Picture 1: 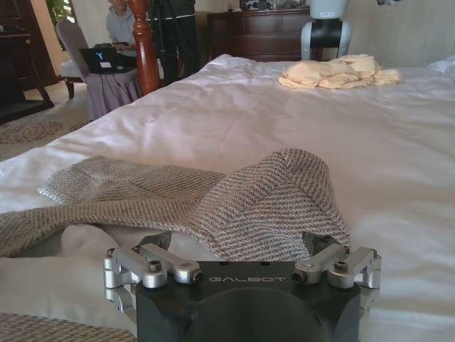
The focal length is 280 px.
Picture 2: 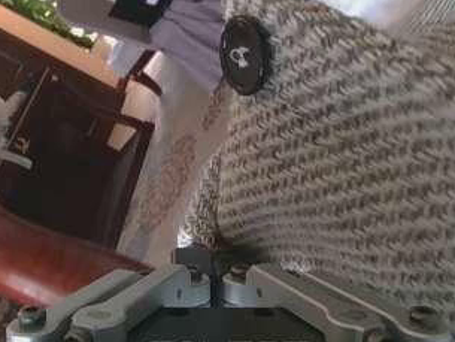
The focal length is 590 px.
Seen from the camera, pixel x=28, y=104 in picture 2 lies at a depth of 335.1 cm.
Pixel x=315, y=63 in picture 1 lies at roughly 97.9 cm from the camera.
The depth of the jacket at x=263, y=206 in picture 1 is 26.1 cm.
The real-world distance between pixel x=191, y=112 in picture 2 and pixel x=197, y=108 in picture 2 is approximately 8.2 cm.
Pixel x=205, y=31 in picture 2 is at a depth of 273.7 cm.
